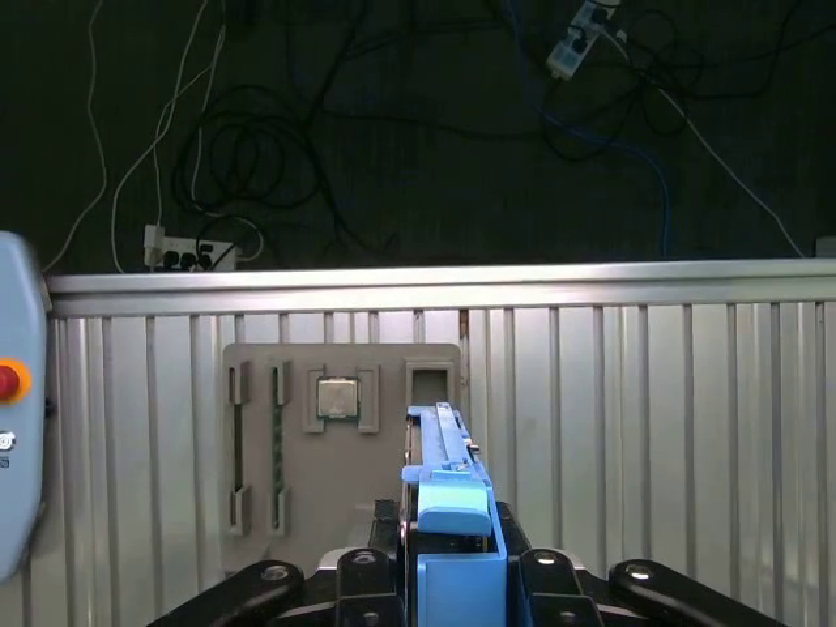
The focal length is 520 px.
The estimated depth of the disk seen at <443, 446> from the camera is 17.6 cm.
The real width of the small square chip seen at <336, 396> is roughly 3.4 cm.
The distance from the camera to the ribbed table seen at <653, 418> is 45.3 cm.
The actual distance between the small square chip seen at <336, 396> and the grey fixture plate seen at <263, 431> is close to 7.2 cm.
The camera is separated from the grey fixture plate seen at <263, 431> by 44.2 cm.
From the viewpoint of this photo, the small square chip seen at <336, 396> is 43.4 cm away.
